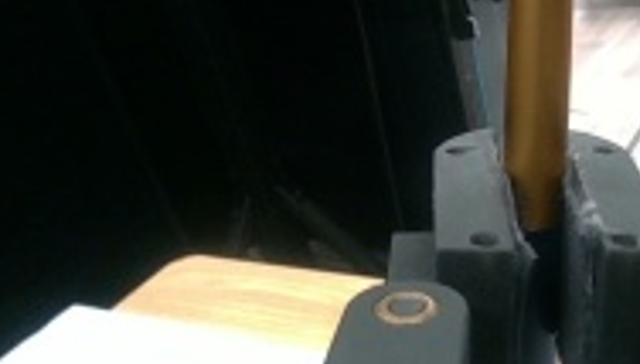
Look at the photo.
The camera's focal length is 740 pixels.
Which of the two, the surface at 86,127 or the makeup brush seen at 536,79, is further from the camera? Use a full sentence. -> Depth comparison of the surface at 86,127 and the makeup brush seen at 536,79: the farther is the surface at 86,127.
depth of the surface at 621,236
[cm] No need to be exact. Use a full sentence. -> The z-distance from the camera to the surface at 621,236 is 8 cm.
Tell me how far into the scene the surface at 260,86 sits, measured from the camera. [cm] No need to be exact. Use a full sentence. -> The camera is separated from the surface at 260,86 by 156 cm.
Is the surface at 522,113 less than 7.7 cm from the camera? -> No.
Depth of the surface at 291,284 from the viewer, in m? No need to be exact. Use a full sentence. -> In camera coordinates, the surface at 291,284 has a depth of 0.59 m.
